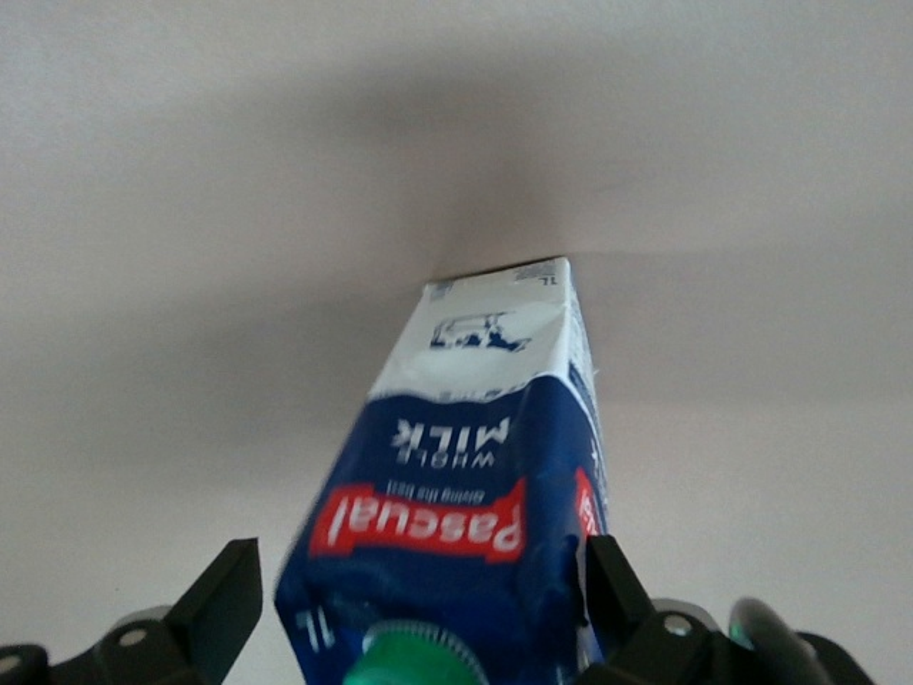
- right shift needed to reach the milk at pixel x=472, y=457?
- yep
